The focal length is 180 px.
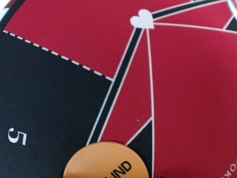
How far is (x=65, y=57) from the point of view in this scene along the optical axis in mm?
106

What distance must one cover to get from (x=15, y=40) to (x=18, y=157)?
7.8cm

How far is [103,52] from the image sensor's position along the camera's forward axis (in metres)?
0.108

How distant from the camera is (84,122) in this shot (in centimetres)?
9.9

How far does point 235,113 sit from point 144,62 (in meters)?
0.071

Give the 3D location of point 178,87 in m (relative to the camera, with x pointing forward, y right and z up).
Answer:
(0.105, 0.036, 0.001)

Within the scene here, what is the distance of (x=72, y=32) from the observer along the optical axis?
4.32 inches

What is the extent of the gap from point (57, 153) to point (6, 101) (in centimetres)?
4.7

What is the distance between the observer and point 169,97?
104mm

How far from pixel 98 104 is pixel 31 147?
4.8cm

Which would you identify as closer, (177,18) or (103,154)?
(103,154)

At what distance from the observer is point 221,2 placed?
12.1 centimetres

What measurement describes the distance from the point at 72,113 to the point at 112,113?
0.074 ft

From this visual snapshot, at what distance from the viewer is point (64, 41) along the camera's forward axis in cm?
10.8

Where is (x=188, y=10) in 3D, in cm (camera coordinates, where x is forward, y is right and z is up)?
(11.7, 5.1, 5.7)

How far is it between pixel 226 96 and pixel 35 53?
0.421 feet

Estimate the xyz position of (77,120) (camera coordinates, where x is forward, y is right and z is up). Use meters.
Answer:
(0.099, -0.023, -0.018)

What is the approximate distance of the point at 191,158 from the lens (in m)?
0.098

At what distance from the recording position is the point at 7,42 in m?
0.107
